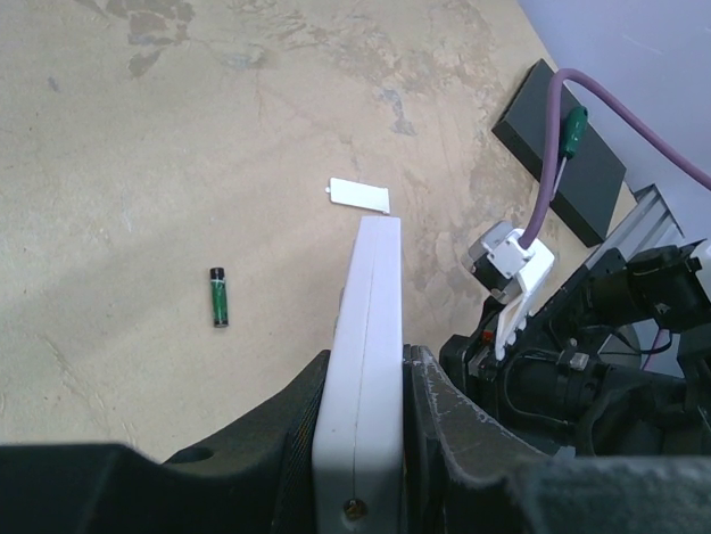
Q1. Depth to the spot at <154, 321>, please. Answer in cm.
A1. 34.1cm

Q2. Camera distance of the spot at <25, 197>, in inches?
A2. 12.9in

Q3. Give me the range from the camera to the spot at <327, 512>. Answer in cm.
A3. 9.4cm

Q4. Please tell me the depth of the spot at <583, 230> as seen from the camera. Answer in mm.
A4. 592mm

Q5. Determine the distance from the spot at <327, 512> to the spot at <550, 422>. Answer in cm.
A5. 23.4cm

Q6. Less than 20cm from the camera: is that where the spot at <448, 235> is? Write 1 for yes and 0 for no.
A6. 0

